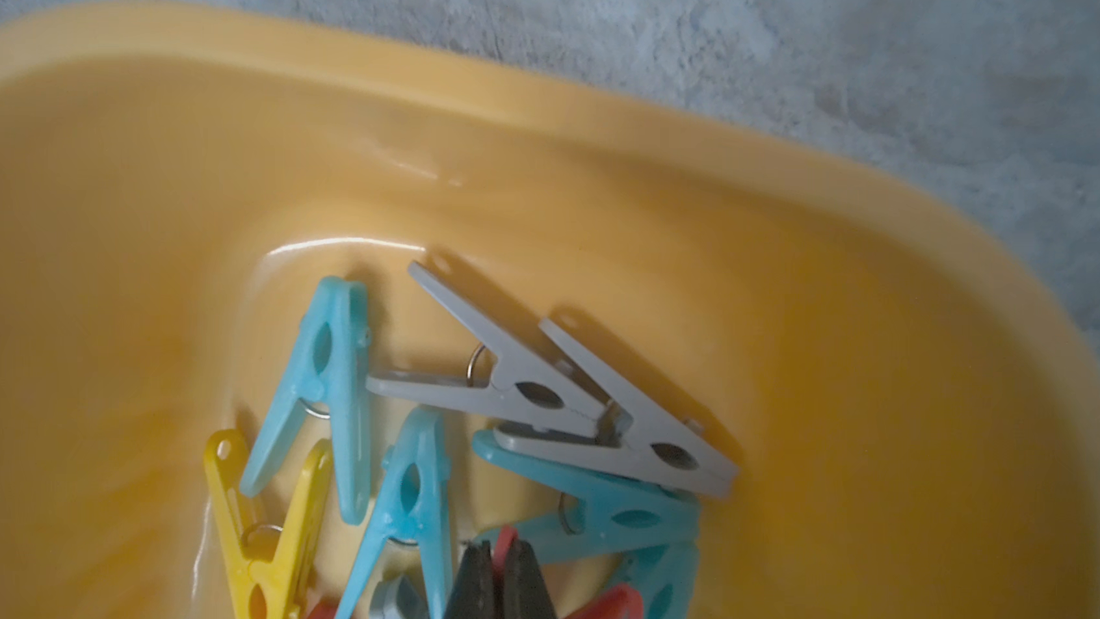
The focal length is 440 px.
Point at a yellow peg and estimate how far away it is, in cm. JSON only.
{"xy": [269, 555], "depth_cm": 11.0}
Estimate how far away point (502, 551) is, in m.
0.09
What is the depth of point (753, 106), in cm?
10.9
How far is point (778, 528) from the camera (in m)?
0.10
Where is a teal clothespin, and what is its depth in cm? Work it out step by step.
Position in the image: (625, 514)
Edge pixels: (561, 561), (589, 470)
Apparent size = sqrt((589 - 561)^2 + (561 - 470)^2) = 95 px
Real size ≈ 2.2 cm
Depth = focal length * real size / apparent size = 440 * 2.2 / 95 = 10.2 cm
